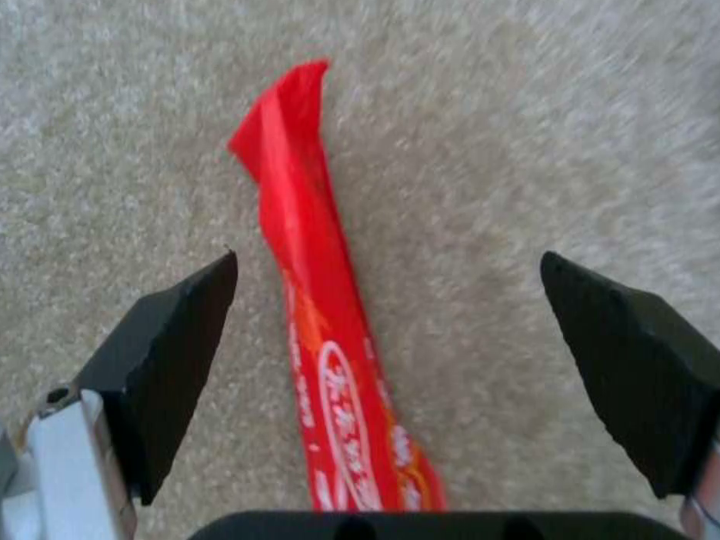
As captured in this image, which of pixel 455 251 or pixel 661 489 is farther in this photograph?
pixel 455 251

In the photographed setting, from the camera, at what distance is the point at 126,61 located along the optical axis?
0.756 ft

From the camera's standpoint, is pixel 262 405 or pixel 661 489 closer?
pixel 661 489

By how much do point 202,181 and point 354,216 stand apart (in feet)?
0.289

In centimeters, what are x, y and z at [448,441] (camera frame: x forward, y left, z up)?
(17.2, -4.1, -6.0)

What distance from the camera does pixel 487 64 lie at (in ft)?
0.695

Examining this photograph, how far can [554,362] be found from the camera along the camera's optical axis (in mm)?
176

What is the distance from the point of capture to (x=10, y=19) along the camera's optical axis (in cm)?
24.3

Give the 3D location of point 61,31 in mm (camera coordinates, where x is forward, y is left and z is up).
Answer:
(239, 193, 116)

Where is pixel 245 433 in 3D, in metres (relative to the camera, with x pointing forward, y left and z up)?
(0.180, 0.055, -0.059)

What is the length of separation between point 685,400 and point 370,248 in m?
0.138

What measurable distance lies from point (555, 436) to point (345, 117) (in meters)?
0.162

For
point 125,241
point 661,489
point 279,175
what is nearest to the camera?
point 661,489

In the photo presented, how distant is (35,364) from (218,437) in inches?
4.13

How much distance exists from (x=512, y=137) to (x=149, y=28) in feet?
0.748

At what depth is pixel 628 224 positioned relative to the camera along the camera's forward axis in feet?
0.615

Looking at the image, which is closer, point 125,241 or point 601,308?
point 601,308

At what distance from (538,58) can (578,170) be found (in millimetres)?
56

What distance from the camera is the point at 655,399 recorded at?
7.9cm

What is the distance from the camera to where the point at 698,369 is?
72mm

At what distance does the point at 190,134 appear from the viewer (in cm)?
21.7

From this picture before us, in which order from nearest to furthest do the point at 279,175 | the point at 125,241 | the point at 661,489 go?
1. the point at 661,489
2. the point at 279,175
3. the point at 125,241

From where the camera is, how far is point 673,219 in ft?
0.611
